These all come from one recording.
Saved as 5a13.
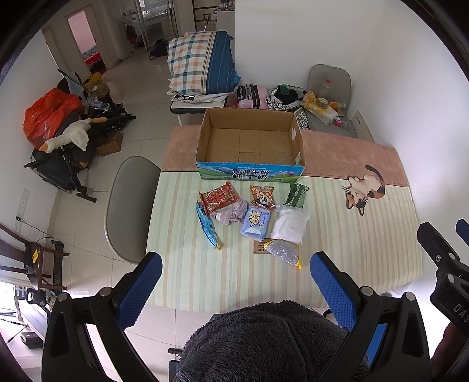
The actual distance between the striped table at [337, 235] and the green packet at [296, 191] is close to 21.2 centimetres.
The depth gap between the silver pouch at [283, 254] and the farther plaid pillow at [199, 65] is 50.1 centimetres.
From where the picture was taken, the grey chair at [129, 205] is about 50.2 centimetres away.
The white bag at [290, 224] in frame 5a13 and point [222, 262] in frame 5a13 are 22.5 centimetres apart.
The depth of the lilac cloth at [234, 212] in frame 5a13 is 52.3 centimetres.
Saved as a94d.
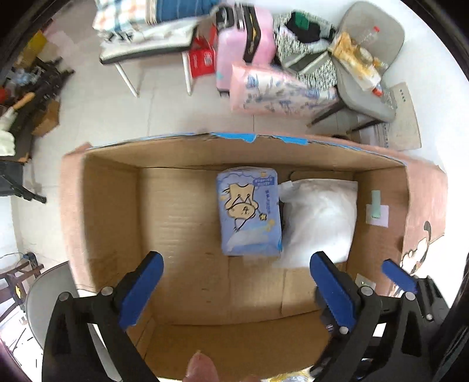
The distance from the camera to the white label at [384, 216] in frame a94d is 18.0 centimetres.
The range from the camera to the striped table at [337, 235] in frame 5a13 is 53.4 centimetres.
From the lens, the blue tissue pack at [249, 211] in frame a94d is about 19.2 centimetres away.
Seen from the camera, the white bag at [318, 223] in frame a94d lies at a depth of 17.6 centimetres.
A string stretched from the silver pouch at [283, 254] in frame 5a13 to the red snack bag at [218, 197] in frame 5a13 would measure 25.5 centimetres.
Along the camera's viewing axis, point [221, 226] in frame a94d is 19.8 centimetres out.
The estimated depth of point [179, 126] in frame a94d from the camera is 87.8 centimetres.
